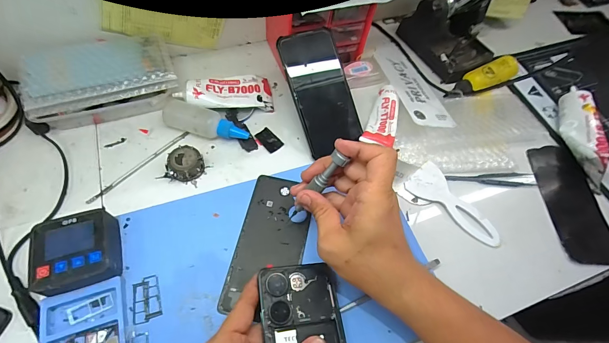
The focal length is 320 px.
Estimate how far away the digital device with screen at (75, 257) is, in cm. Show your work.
Edge pixels: (28, 253), (121, 252)
Actual size parallel to the image plane ~ 9.3 cm
Apparent size = sqrt((121 - 28)**2 + (253 - 252)**2) = 93 px
Depth = focal length * actual size / apparent size = 320 * 9.3 / 93 = 32.0 cm
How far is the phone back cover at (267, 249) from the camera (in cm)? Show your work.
Edge pixels: (269, 175), (226, 314)
Actual size parallel to the image plane ~ 16.1 cm
Apparent size = sqrt((269 - 226)**2 + (314 - 175)**2) = 145 px
Depth = focal length * actual size / apparent size = 320 * 16.1 / 145 = 35.5 cm
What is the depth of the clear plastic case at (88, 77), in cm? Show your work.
Edge pixels: (20, 97), (173, 66)
Actual size parallel to the image plane ~ 20.7 cm
Apparent size = sqrt((173 - 20)**2 + (97 - 66)**2) = 156 px
Depth = focal length * actual size / apparent size = 320 * 20.7 / 156 = 42.5 cm
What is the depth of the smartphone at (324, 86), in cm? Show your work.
Edge pixels: (291, 34), (329, 154)
Actual size parallel to the image plane ~ 16.6 cm
Apparent size = sqrt((329 - 291)**2 + (154 - 34)**2) = 126 px
Depth = focal length * actual size / apparent size = 320 * 16.6 / 126 = 42.2 cm
